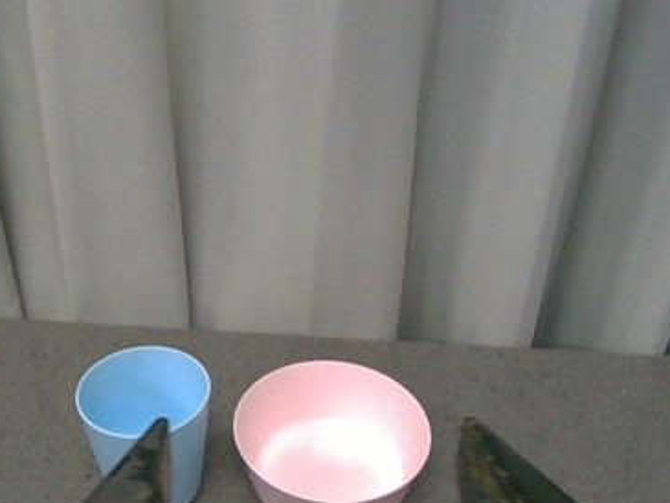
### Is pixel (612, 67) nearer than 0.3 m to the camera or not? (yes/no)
No.

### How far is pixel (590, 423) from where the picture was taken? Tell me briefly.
About 0.537 m.

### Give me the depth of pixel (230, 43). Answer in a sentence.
I'd say 0.483 m.

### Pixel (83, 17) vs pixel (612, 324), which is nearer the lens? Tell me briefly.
Pixel (83, 17), by the look of it.

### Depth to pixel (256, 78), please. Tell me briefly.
0.489 m.

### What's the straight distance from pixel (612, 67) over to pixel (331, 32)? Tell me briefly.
Somewhere around 0.209 m.

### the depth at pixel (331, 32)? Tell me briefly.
About 0.459 m.

